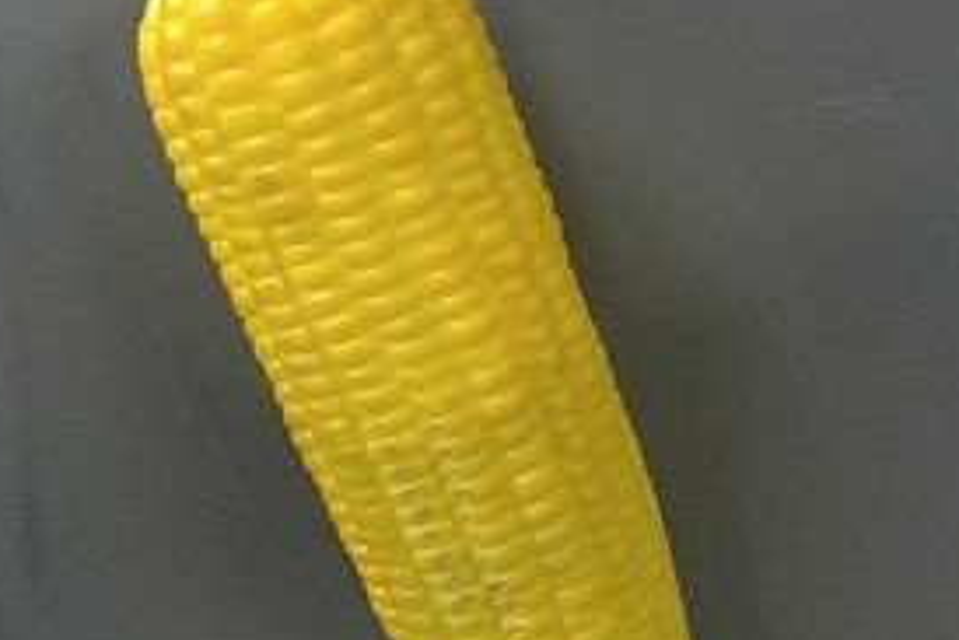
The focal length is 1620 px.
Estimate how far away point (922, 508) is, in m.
0.283
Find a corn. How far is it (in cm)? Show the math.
Position in the image: (418, 414)
Opposite edges: (323, 502), (619, 384)
Apparent size = √((619 - 323)² + (502 - 384)²) = 319 px
Actual size ≈ 4.7 cm
Distance from the camera = focal length × actual size / apparent size = 1620 × 4.7 / 319 = 23.9 cm
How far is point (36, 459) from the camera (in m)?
0.272
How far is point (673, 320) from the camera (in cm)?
27.4
